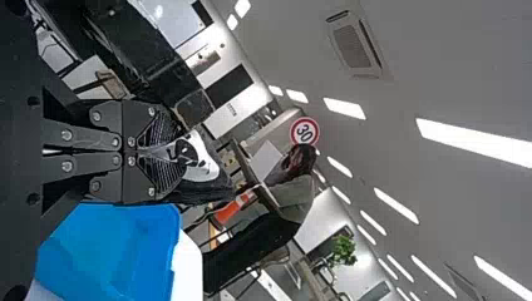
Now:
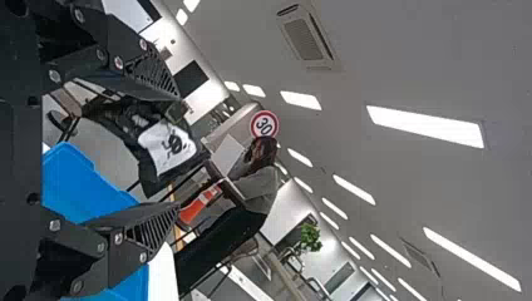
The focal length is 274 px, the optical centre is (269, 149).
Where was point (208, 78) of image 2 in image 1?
[253, 81]
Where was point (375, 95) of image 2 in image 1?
[425, 107]
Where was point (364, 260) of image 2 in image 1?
[402, 281]
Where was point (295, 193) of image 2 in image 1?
[332, 203]
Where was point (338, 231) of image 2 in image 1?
[375, 247]
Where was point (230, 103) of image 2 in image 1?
[272, 107]
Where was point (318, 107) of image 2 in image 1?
[362, 116]
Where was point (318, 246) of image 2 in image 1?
[352, 260]
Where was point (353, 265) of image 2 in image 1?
[389, 285]
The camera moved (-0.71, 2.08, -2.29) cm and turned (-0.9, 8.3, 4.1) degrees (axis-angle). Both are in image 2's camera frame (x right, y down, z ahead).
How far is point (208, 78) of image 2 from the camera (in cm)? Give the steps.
Match in image 1: (253, 81)
Lens distortion: small
Without the rotation = (253, 81) rotated by (0.9, -8.3, -4.1) degrees = (207, 78)
Disparity in x = 207 - 208 = -1 px, too small to triangulate
Depth: about 720.2 cm
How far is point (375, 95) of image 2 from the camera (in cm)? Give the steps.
Match in image 1: (425, 107)
Lens distortion: small
Without the rotation = (425, 107) rotated by (0.9, -8.3, -4.1) degrees = (373, 97)
Disparity in x = 373 - 375 = -2 px, too small to triangulate
Depth: about 299.3 cm
